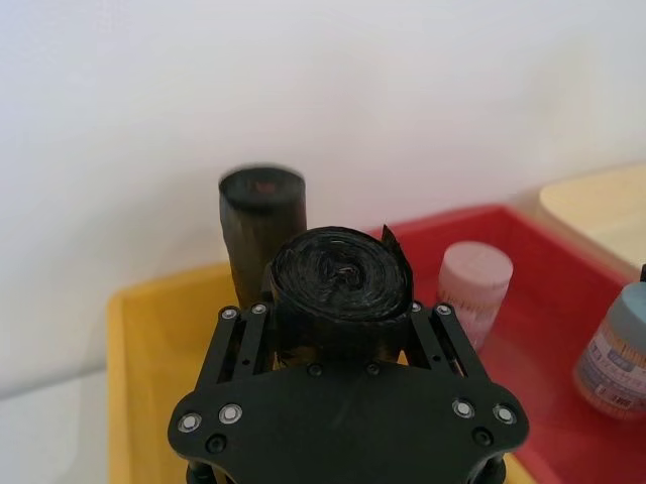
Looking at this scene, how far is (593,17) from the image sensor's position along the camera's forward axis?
35.3 centimetres

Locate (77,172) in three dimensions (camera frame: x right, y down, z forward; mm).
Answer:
(-146, -42, 235)

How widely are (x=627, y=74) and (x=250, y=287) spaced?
45.5 centimetres

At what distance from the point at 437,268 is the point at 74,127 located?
327 mm

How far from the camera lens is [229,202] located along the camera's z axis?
0.698 ft

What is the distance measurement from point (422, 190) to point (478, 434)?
27.9 cm

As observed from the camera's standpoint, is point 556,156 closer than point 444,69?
No

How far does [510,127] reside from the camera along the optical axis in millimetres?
372

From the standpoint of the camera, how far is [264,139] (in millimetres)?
272

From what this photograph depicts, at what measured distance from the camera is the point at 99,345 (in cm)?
30.8

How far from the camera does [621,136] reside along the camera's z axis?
18.31 inches

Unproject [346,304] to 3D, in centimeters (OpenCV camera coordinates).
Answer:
(0.9, 2.1, 14.1)

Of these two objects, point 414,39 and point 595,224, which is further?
point 595,224

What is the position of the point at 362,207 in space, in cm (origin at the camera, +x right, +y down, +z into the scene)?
(3.5, -3.1, 34.5)

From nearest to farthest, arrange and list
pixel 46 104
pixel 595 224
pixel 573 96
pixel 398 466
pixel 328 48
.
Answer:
1. pixel 398 466
2. pixel 46 104
3. pixel 328 48
4. pixel 573 96
5. pixel 595 224

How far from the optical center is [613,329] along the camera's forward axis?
256 millimetres

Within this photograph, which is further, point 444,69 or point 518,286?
point 518,286

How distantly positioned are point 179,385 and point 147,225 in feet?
0.40

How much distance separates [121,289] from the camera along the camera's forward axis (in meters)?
0.30

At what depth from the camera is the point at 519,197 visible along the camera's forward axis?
1.418ft

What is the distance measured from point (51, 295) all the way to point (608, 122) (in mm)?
563

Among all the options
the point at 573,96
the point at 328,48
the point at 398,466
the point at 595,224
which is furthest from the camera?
the point at 595,224

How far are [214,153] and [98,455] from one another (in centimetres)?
21.1
